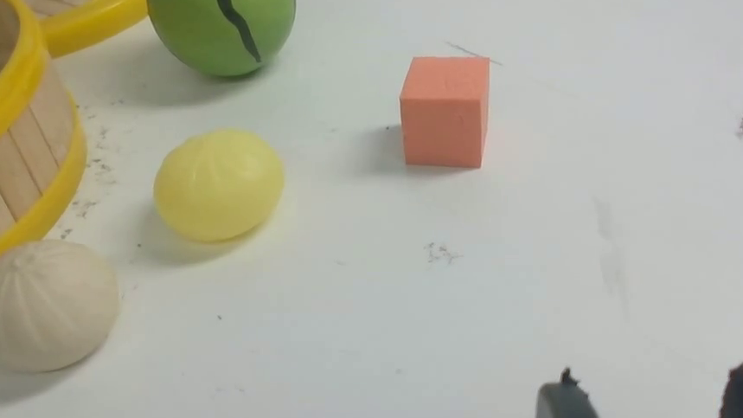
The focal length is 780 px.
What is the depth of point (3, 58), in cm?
39.9
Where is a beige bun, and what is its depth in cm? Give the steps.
Position in the image: (42, 304)
Edge pixels: (33, 241), (54, 370)
Span in the image = sqrt((54 - 33)^2 + (370 - 241)^2) = 131 px
True span ≈ 4.7 cm
Depth = focal length * true span / span in the image = 780 * 4.7 / 131 = 28.0 cm
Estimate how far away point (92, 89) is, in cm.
43.8
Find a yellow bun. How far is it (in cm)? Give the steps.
Position in the image: (219, 183)
Edge pixels: (165, 223), (273, 150)
Span in the image = sqrt((273 - 165)^2 + (223 - 150)^2) = 130 px
True span ≈ 5.3 cm
Depth = focal length * true span / span in the image = 780 * 5.3 / 130 = 31.8 cm
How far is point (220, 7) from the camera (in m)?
0.369
